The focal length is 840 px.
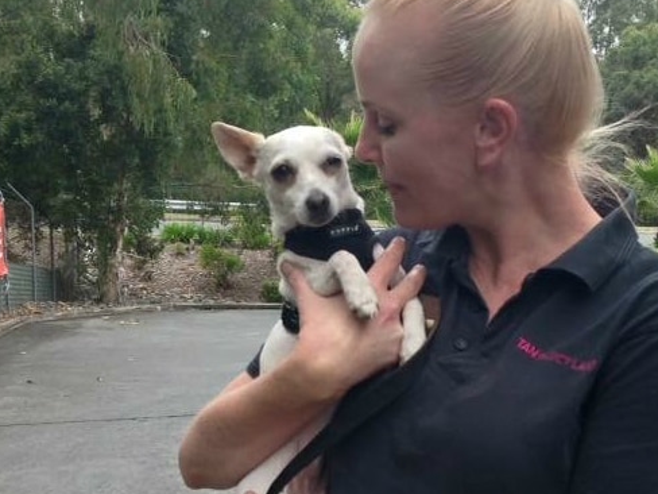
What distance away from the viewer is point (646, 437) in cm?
118

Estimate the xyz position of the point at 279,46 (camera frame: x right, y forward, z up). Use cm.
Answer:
(-104, 1802, 427)

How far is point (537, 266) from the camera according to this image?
55.9 inches

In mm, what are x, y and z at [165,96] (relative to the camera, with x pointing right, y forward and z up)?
(-2823, 14713, 2598)

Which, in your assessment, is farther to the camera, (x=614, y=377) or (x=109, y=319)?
(x=109, y=319)

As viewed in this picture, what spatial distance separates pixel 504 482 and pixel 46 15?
15.9 m

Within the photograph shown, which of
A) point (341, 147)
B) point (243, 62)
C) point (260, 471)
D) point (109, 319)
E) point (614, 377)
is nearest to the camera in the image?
point (614, 377)

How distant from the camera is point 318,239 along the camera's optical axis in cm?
225

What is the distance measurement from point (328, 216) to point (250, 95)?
15.4 meters

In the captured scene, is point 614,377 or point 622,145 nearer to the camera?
point 614,377

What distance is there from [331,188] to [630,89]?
1511 inches

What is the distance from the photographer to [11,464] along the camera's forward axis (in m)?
5.95

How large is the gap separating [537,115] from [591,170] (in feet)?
1.06

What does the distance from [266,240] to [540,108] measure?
18.5 m

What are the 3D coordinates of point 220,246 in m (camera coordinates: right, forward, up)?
(-2.69, 21.15, 0.02)

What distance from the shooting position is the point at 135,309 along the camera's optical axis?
15.8 meters

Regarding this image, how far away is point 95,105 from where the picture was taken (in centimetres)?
1567

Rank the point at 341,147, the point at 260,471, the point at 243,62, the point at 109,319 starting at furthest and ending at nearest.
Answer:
the point at 243,62 > the point at 109,319 > the point at 341,147 > the point at 260,471

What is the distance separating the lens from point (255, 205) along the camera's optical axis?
18133 millimetres

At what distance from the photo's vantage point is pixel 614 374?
1213mm

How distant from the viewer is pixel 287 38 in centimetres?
1871

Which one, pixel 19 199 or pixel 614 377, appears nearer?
pixel 614 377

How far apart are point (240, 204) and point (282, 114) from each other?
2.31 meters
